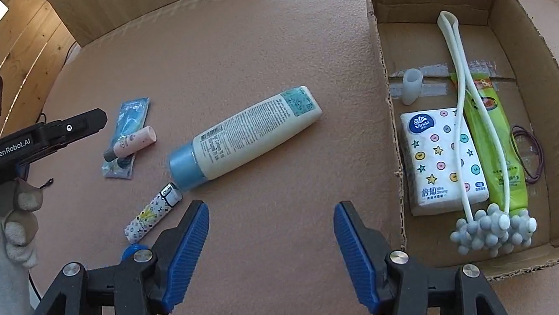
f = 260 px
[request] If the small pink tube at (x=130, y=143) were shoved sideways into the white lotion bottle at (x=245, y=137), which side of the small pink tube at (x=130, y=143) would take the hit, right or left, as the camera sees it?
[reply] Right.
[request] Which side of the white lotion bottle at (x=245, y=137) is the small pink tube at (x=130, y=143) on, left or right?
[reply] Left.
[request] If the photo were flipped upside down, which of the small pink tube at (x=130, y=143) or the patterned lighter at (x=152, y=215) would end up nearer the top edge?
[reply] The patterned lighter.
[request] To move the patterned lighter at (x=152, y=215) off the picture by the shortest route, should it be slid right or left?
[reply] Left.
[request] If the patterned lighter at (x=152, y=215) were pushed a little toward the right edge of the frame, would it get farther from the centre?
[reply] No.
